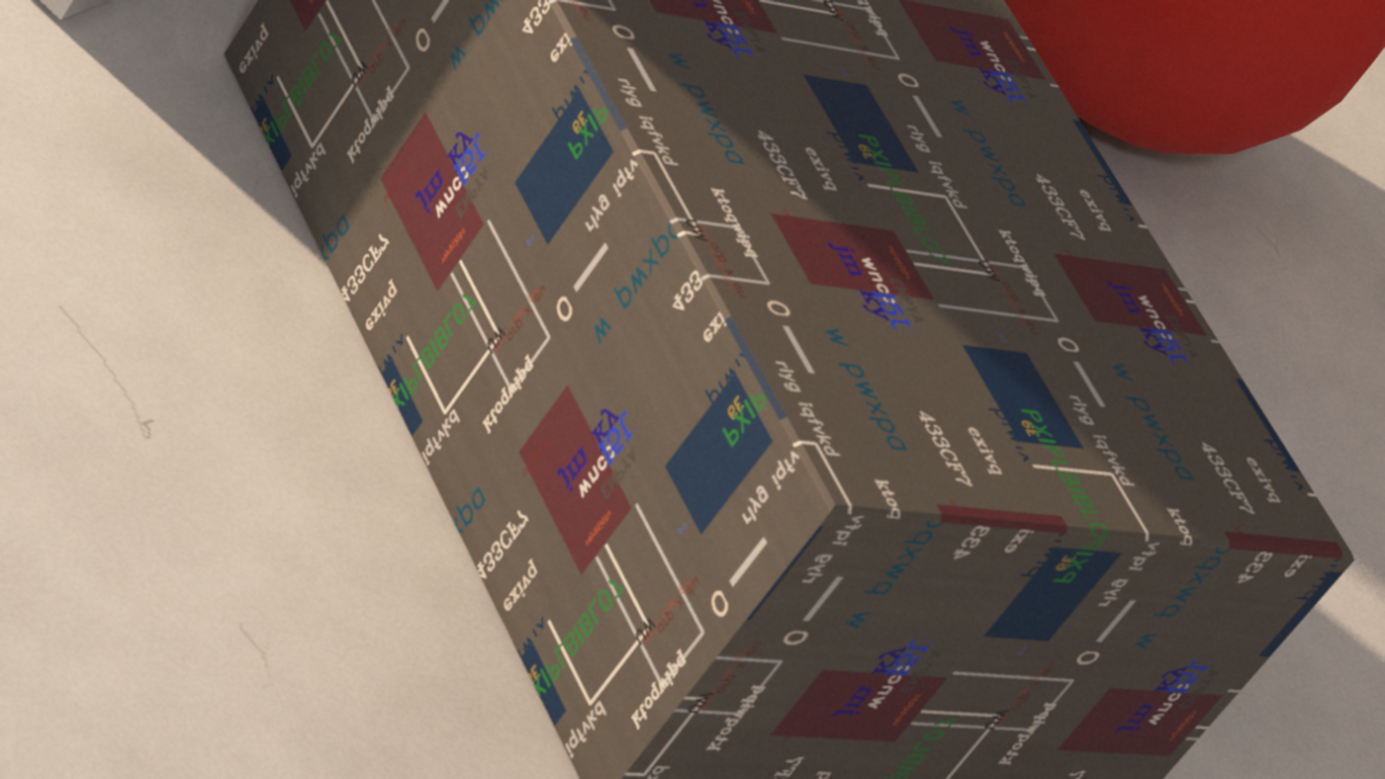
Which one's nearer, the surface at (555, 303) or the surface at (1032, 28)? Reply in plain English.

Comparing the surface at (555, 303) with the surface at (1032, 28), the nearer to the camera is the surface at (555, 303).

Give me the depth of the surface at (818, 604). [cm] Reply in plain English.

The range from the camera to the surface at (818, 604) is 67.2 cm.

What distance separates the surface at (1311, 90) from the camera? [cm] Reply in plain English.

The estimated depth of the surface at (1311, 90) from the camera is 89.2 cm.

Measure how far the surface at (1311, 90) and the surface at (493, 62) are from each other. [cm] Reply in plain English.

The real-world distance between the surface at (1311, 90) and the surface at (493, 62) is approximately 22.2 cm.

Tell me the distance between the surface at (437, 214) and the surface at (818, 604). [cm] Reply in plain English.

Between the surface at (437, 214) and the surface at (818, 604), the distance is 9.8 cm.

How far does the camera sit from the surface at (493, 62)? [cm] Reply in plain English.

The picture puts the surface at (493, 62) at a depth of 72.3 cm.

